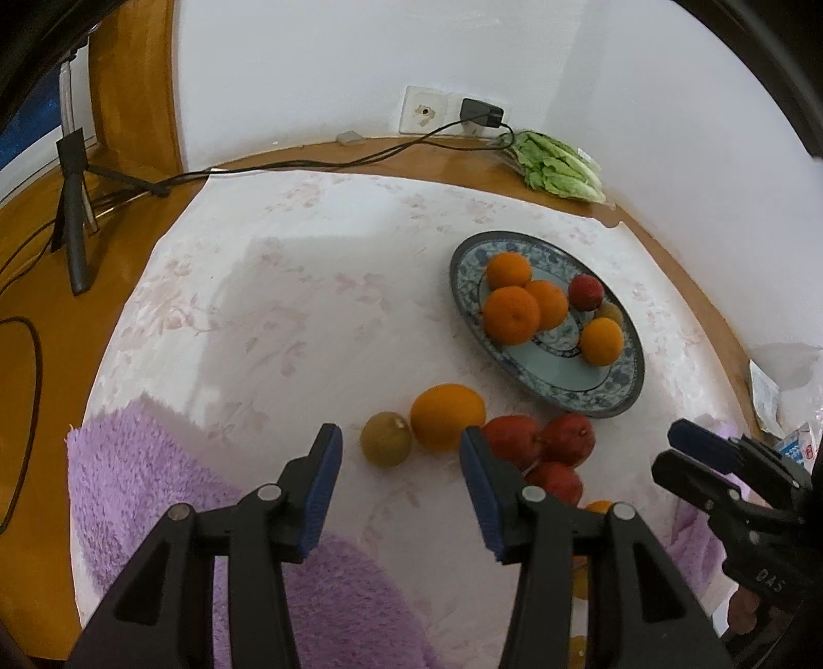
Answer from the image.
With the origin at the red apple and x increasing to the right in the image, is the kiwi's x coordinate negative or positive?
Negative
Starting at the kiwi in the picture, which horizontal direction leads toward the red apple, right or left?
Right
